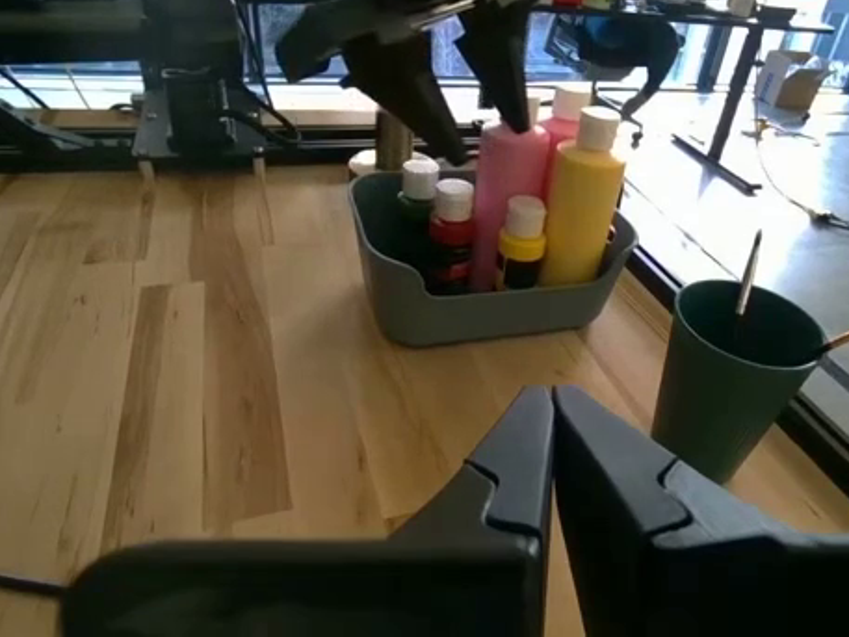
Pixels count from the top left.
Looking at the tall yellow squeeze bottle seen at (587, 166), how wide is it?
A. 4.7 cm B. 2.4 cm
A.

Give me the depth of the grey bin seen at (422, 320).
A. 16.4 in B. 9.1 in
A.

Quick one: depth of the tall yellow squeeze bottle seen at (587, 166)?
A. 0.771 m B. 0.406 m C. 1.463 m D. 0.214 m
B.

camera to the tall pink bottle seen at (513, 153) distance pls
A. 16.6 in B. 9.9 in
A.

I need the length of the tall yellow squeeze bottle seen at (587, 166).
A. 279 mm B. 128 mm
B.

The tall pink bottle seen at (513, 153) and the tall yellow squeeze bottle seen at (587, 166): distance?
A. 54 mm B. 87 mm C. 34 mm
A.

